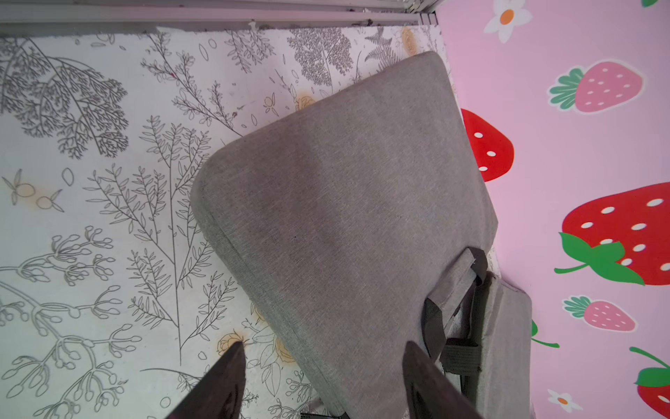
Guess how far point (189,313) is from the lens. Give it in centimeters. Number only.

16.6

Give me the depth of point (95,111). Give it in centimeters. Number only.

14.3

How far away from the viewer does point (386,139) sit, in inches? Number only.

9.7

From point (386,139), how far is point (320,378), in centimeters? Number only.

21.3

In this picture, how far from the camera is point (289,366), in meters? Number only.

0.207

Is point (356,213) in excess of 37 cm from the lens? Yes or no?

no

